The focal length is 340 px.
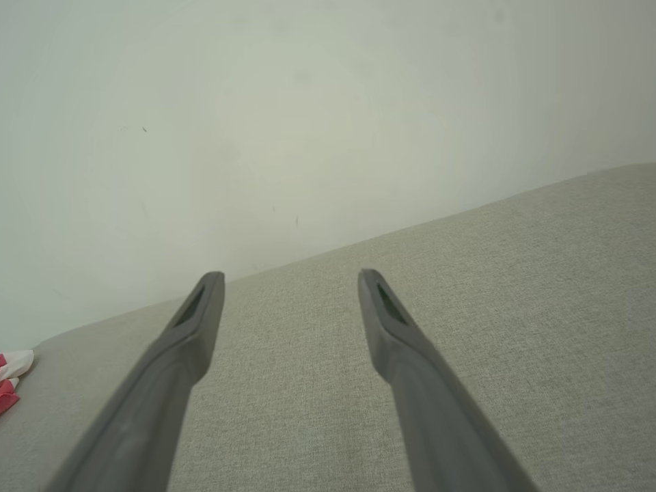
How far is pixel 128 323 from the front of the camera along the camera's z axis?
1.540 ft

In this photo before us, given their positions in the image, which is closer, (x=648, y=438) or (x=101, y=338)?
(x=648, y=438)

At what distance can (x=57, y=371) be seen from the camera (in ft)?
1.334

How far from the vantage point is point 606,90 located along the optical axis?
53.9 centimetres

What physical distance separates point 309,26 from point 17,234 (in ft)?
2.333

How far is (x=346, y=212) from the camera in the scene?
0.623 metres

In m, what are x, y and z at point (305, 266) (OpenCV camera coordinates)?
(-0.031, 0.028, 0.446)

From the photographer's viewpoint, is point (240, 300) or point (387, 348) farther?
point (240, 300)

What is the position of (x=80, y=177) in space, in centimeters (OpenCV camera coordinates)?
(-46.9, -13.2, 60.7)

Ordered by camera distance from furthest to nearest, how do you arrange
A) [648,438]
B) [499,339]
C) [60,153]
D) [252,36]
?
1. [60,153]
2. [252,36]
3. [499,339]
4. [648,438]

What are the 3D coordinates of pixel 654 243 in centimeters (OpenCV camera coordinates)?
(26.2, -0.2, 27.9)

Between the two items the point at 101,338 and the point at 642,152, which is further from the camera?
the point at 642,152

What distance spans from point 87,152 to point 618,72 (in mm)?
876

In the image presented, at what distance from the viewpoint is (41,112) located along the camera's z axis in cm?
56.3

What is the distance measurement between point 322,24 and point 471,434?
57.9 cm

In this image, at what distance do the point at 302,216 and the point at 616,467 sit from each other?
0.532 meters

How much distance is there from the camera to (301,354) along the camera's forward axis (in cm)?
28.4

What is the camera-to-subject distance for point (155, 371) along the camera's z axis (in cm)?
7.1

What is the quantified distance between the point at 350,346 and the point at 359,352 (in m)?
0.011

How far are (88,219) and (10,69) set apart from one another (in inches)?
10.97

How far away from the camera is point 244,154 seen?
586mm

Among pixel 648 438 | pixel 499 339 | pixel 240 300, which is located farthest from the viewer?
pixel 240 300

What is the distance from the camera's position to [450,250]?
1.182ft
